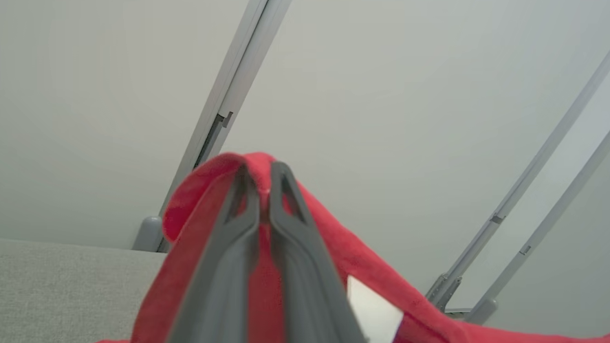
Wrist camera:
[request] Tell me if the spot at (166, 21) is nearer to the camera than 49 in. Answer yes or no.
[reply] Yes.
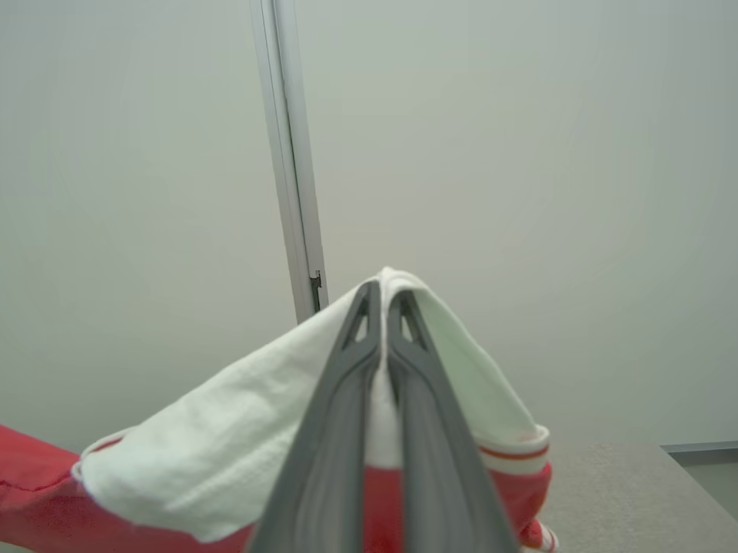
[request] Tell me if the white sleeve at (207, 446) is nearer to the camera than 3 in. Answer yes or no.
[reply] No.
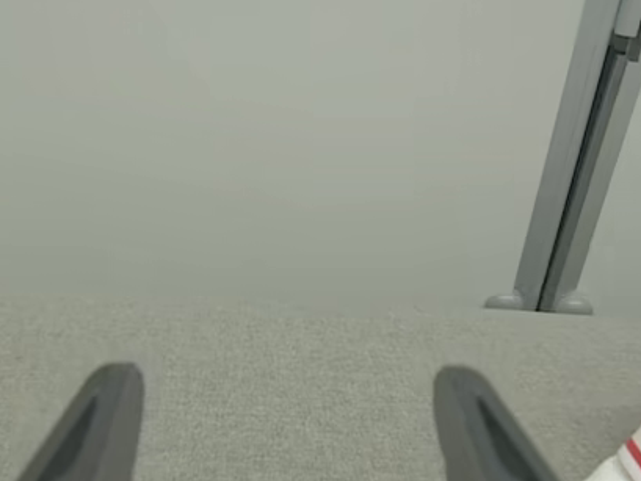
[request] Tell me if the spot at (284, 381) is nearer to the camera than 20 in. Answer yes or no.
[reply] Yes.
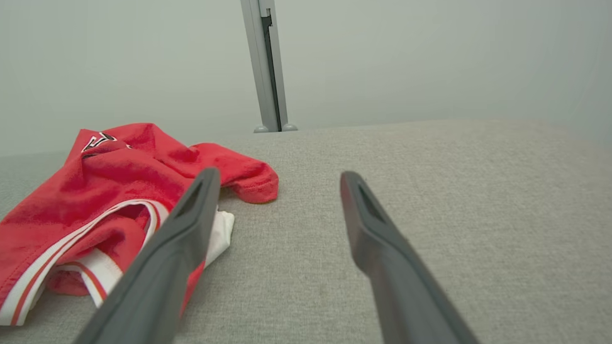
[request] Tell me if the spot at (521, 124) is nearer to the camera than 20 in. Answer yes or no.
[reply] Yes.
